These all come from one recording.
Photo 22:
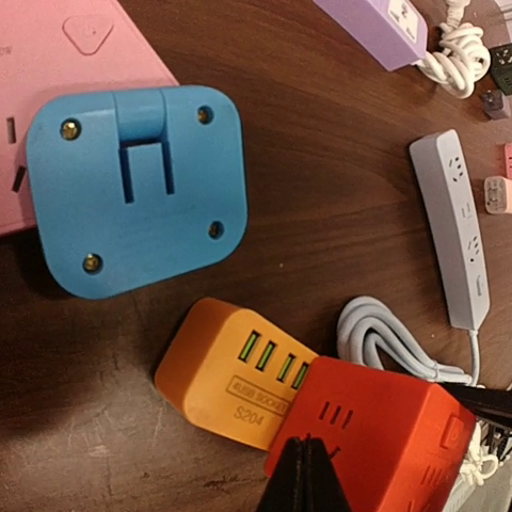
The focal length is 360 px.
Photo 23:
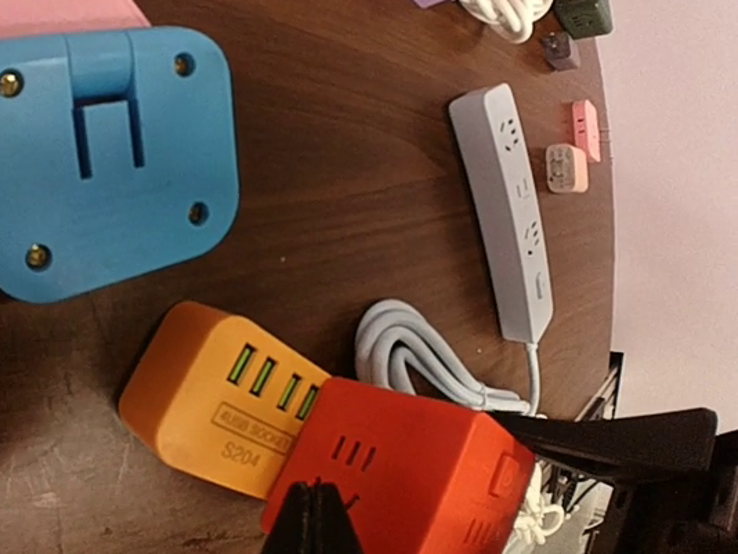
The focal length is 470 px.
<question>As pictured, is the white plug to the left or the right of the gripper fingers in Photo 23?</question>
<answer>right</answer>
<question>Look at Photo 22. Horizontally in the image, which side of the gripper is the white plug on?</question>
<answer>right</answer>
